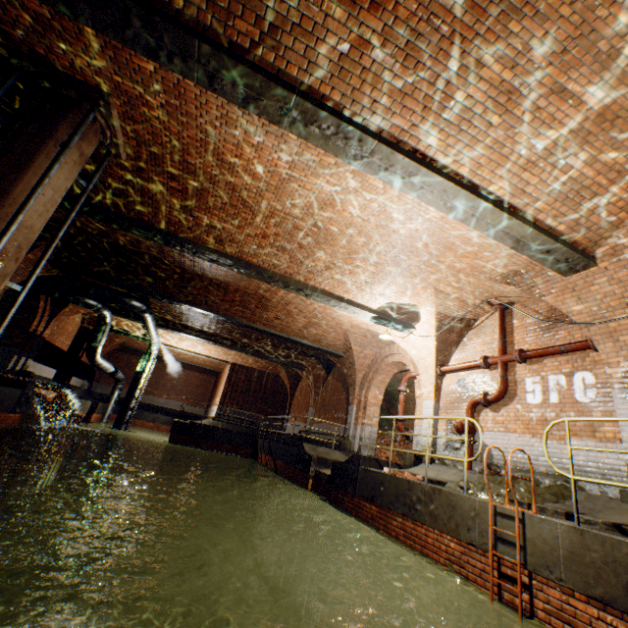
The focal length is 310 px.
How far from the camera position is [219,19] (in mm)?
3633

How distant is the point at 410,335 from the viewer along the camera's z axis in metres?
10.5

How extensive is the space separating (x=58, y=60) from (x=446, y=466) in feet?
37.5

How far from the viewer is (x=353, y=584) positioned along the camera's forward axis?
7305 mm

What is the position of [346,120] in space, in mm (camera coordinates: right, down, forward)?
(450, -2654, 4301)

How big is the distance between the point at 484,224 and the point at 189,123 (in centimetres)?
526

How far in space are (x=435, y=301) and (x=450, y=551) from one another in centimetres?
579

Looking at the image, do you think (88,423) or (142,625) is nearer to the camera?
(142,625)

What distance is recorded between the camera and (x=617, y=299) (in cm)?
575

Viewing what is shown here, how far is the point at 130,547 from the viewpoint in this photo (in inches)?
527

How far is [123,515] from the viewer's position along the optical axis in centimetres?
1543

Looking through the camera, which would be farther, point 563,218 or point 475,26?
point 563,218

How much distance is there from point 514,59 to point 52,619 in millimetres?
15151

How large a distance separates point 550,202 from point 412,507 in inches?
241

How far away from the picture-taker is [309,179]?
18.9 ft

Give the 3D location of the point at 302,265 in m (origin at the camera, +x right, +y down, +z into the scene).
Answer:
(-0.30, -1.31, 8.48)

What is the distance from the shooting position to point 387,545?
6.75 metres

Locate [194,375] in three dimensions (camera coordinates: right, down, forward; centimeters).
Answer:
(-1152, 593, 3034)

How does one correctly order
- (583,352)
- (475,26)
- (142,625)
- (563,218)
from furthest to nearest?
(142,625), (583,352), (563,218), (475,26)

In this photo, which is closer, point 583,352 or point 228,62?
point 228,62

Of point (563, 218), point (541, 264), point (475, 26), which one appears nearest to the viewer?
point (475, 26)

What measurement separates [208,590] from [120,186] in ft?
43.1

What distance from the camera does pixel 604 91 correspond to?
147 inches
